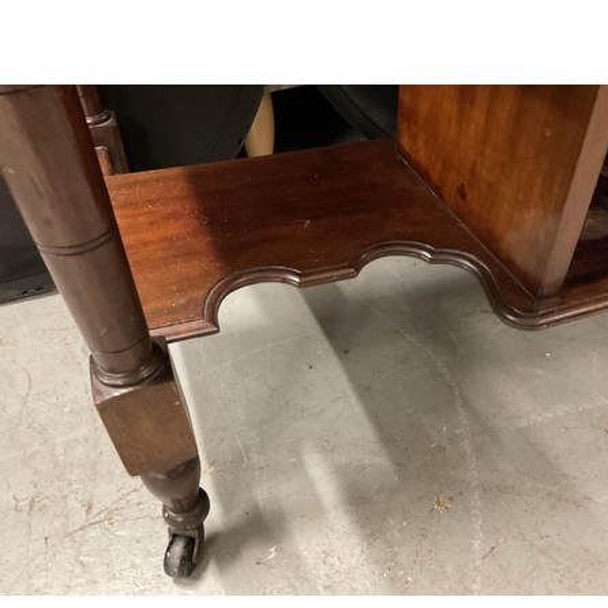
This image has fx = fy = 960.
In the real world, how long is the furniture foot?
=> around 123 millimeters
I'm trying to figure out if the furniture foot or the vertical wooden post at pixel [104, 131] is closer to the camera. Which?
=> Should be the furniture foot.
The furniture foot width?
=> I'd say 47 millimeters.
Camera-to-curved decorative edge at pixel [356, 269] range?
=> 1057 millimeters.
